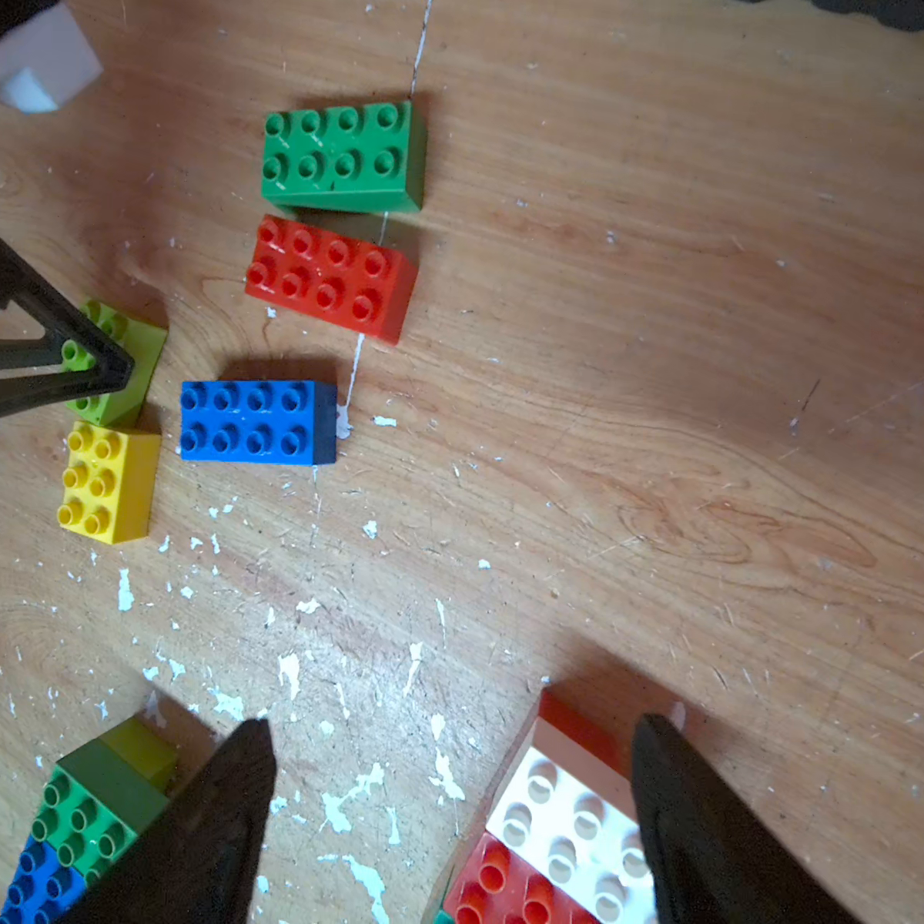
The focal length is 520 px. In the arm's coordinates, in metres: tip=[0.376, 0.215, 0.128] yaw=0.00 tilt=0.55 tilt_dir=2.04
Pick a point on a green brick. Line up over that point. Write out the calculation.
Green brick: at (344, 155)
Going straight down, the gripper lands at: (537, 598)
Error right in the image ≈ -0.071 m
Error up in the image ≈ 0.160 m
Image right, in the arm's axes = (cos(yaw), sin(yaw)) = (cos(0.00), sin(0.00)) = (1.000, 0.000)
Image up, in the arm's axes = (-sin(yaw), cos(yaw)) = (0.000, 1.000)
Move = error right × image right + error up × image up = -0.071 × (1.000, 0.000) + 0.160 × (0.000, 1.000) = (-0.071, 0.160) m
Target = tip + move = (0.376, 0.215) + (-0.071, 0.160) = (0.305, 0.375) m
Length of the move = √((-0.071)² + 0.160²) = 0.175 m
Lined up before moving (within 0.02 m)? 0.175 ≥ 0.02, so no
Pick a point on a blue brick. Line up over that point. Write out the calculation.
Blue brick: at (247, 421)
Going straight down, the gripper lands at: (537, 598)
Error right in the image ≈ -0.119 m
Error up in the image ≈ 0.065 m
Image right, in the arm's axes = (cos(yaw), sin(yaw)) = (cos(0.00), sin(0.00)) = (1.000, 0.000)
Image up, in the arm's axes = (-sin(yaw), cos(yaw)) = (0.000, 1.000)
Move = error right × image right + error up × image up = -0.119 × (1.000, 0.000) + 0.065 × (0.000, 1.000) = (-0.119, 0.065) m
Target = tip + move = (0.376, 0.215) + (-0.119, 0.065) = (0.257, 0.280) m
Length of the move = √((-0.119)² + 0.065²) = 0.136 m
Lined up before moving (within 0.02 m)? 0.136 ≥ 0.02, so no
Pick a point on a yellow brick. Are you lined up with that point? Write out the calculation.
Yellow brick: at (113, 456)
Going straight down, the gripper lands at: (537, 598)
Error right in the image ≈ -0.193 m
Error up in the image ≈ 0.051 m
Image right, in the arm's axes = (cos(yaw), sin(yaw)) = (cos(0.00), sin(0.00)) = (1.000, 0.000)
Image up, in the arm's axes = (-sin(yaw), cos(yaw)) = (0.000, 1.000)
Move = error right × image right + error up × image up = -0.193 × (1.000, 0.000) + 0.051 × (0.000, 1.000) = (-0.193, 0.051) m
Target = tip + move = (0.376, 0.215) + (-0.193, 0.051) = (0.183, 0.266) m
Length of the move = √((-0.193)² + 0.051²) = 0.200 m
Lined up (within 0.02 m)? 0.200 ≥ 0.02, so no
